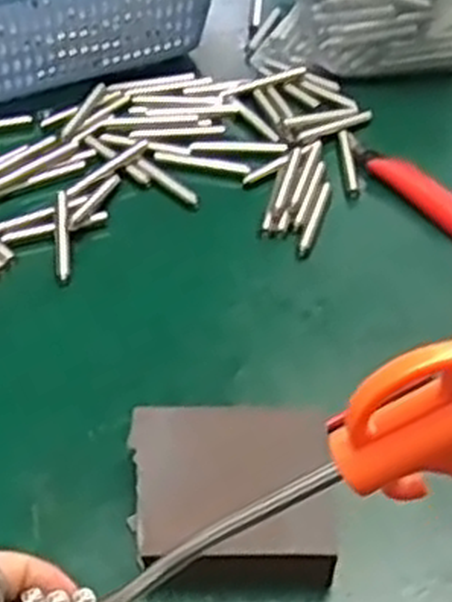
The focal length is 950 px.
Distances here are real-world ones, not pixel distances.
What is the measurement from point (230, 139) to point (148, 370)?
19.6 centimetres

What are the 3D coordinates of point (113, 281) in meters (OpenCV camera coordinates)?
(-0.059, -0.010, 0.498)

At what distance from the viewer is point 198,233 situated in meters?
0.528

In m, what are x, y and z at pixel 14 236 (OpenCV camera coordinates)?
(-0.116, -0.035, 0.518)

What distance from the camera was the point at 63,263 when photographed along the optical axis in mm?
506

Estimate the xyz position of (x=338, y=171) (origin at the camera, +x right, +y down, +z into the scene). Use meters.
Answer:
(0.068, -0.079, 0.571)

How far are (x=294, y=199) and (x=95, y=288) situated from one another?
12.4 cm

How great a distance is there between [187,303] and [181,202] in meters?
0.081

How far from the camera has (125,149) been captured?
578 mm

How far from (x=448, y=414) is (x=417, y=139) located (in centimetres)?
39.5

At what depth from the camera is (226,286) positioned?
49.8 centimetres

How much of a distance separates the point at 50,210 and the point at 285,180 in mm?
135

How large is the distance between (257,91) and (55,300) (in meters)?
0.218

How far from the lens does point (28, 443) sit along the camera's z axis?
0.427 metres

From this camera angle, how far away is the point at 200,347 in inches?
18.24

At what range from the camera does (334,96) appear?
0.621 m

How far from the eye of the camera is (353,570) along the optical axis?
1.251ft

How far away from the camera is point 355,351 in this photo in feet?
1.531
